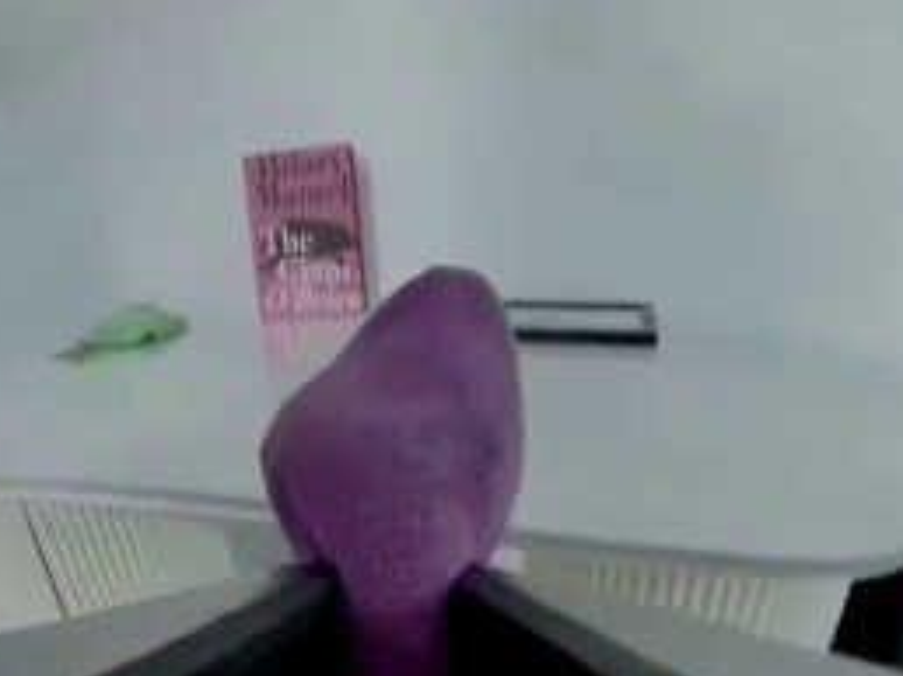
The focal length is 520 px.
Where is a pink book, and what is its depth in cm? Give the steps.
Pixel: (302, 197)
Edges: (253, 238), (361, 229)
Span in the image = sqrt((361 - 253)**2 + (238 - 229)**2) = 108 px
True span ~ 15.9 cm
Distance from the camera = focal length * true span / span in the image = 520 * 15.9 / 108 = 76.6 cm
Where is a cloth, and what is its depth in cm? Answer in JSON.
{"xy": [397, 460], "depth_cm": 10.2}
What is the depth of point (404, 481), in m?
0.10
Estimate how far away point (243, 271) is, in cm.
85.9
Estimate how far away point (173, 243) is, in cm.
90.3
